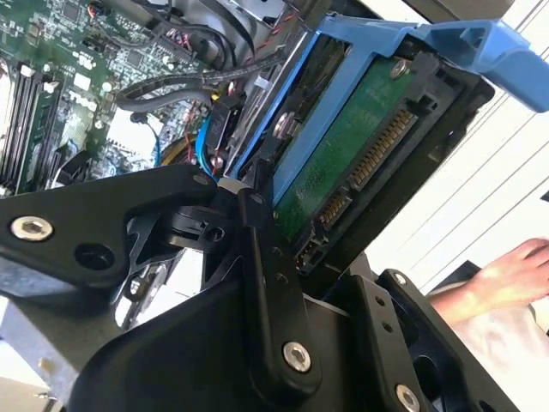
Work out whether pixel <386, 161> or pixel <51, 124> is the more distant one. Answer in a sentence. Pixel <51, 124> lies farther out.
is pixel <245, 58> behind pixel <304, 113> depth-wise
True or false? true
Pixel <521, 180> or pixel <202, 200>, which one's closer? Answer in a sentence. Pixel <202, 200> is closest.
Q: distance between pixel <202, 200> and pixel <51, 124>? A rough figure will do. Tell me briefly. About 32 centimetres apart.
